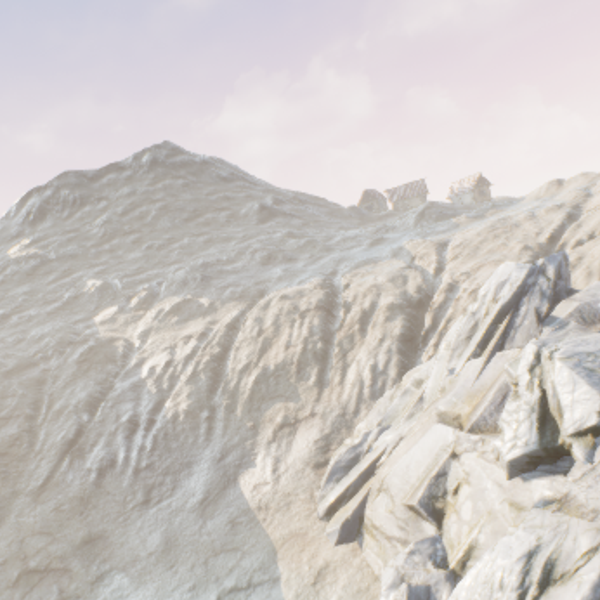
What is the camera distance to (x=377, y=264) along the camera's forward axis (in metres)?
58.4

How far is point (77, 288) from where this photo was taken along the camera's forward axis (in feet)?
243

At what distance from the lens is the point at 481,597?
57.6ft

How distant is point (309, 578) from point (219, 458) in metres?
13.1

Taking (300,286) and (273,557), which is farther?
(300,286)

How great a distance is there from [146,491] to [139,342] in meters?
23.0

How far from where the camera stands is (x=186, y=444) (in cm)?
3861

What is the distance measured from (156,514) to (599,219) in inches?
1494

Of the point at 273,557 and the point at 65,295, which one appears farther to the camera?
the point at 65,295

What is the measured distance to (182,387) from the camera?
146 ft

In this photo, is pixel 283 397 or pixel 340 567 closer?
pixel 340 567

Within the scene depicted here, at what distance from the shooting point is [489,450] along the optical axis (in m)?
23.4

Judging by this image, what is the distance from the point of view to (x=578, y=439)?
19817 millimetres

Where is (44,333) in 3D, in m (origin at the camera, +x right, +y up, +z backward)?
(-30.04, -3.98, -60.88)

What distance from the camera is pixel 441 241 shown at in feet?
193

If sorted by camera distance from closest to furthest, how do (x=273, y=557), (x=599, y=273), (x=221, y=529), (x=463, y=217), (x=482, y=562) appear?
(x=482, y=562) < (x=273, y=557) < (x=221, y=529) < (x=599, y=273) < (x=463, y=217)

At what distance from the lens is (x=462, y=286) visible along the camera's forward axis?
44.7 metres

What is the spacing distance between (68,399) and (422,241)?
3866cm

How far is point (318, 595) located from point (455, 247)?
37.8 meters

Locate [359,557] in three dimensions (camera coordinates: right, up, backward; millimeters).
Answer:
(2684, -12163, -25880)

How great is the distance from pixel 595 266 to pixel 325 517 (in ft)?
74.1

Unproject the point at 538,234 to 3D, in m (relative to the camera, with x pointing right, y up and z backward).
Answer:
(18.76, 4.93, -49.81)

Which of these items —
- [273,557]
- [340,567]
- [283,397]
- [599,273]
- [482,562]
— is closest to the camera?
[482,562]
